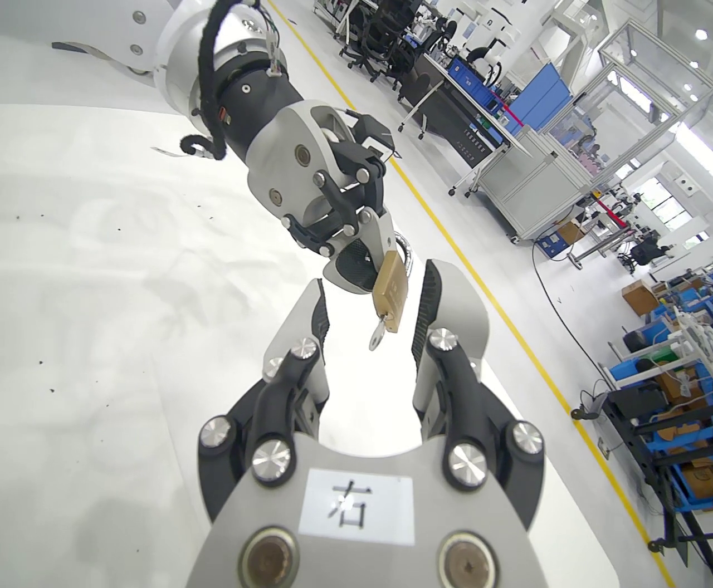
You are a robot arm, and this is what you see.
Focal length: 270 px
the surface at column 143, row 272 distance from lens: 0.28 m
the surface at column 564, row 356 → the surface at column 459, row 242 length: 1.33 m
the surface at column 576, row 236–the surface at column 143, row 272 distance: 4.33 m
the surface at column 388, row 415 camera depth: 0.32 m
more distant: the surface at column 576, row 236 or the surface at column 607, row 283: the surface at column 607, row 283
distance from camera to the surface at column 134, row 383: 0.22 m
